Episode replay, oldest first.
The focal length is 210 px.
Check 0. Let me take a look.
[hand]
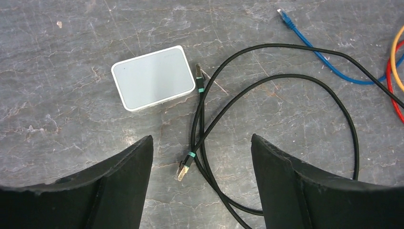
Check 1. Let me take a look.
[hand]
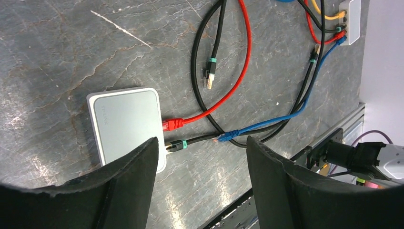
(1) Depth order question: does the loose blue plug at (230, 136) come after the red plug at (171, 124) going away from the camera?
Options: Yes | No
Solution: Yes
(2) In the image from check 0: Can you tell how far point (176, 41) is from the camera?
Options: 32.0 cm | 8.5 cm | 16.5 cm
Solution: 32.0 cm
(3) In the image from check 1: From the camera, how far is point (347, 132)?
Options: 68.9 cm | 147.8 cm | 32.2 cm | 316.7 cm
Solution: 68.9 cm
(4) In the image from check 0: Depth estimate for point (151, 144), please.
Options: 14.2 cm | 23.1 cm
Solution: 14.2 cm
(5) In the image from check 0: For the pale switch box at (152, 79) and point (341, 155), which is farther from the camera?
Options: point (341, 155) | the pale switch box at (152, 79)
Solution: point (341, 155)
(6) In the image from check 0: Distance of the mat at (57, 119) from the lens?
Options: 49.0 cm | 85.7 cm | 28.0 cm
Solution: 28.0 cm
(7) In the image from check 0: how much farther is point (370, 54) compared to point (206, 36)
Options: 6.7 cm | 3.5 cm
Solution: 6.7 cm
